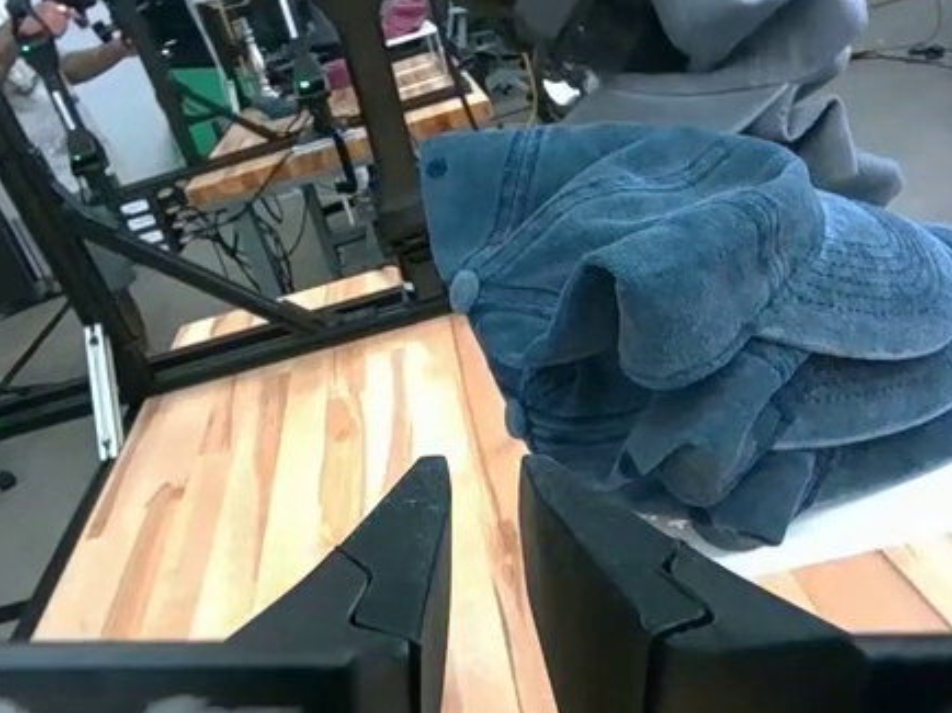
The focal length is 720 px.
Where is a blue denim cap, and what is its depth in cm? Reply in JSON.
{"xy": [722, 312], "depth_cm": 20.3}
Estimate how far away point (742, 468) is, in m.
0.231
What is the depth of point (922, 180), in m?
2.503
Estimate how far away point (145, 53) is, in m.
1.777
